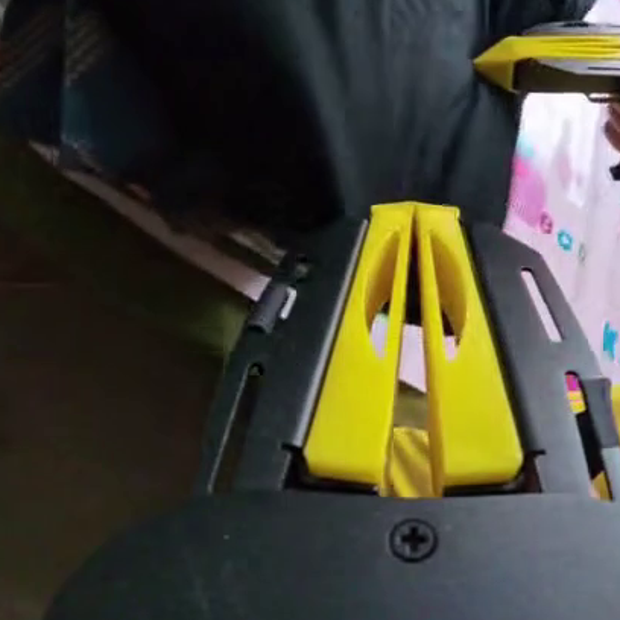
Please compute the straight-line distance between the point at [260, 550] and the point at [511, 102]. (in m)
Approx. 0.307 metres.
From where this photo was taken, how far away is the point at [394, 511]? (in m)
Approx. 0.056 metres.
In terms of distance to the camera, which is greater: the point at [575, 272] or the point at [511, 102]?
The point at [575, 272].
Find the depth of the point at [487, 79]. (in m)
Approx. 0.240 metres.
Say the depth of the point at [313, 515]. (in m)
Approx. 0.058 metres.
